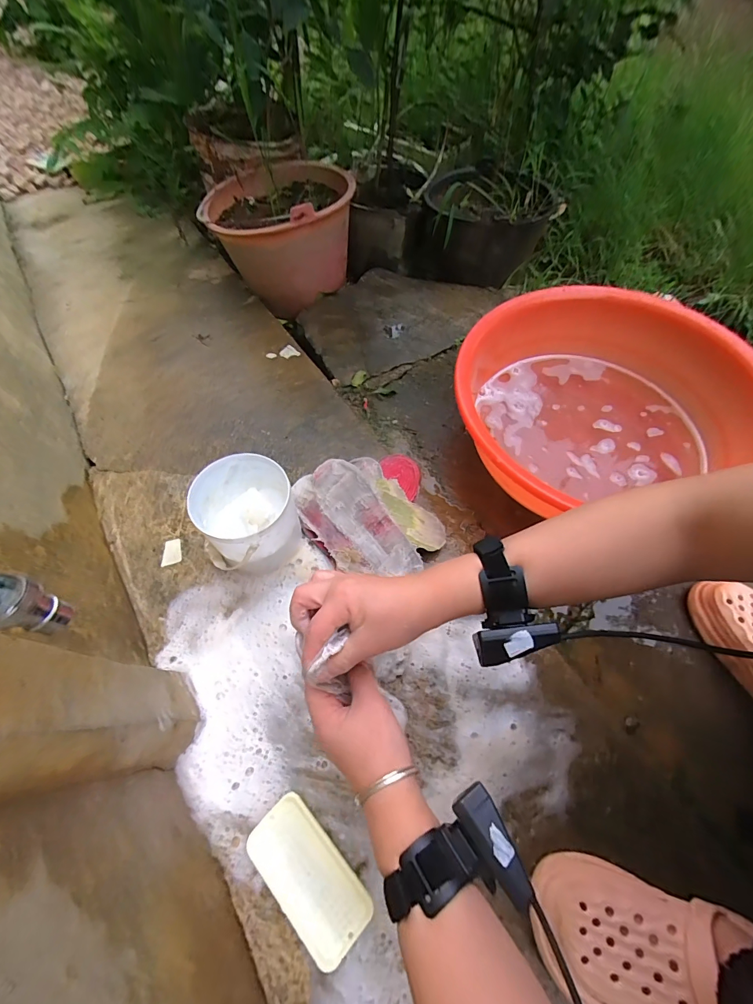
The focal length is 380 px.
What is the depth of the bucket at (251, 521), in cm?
54.3
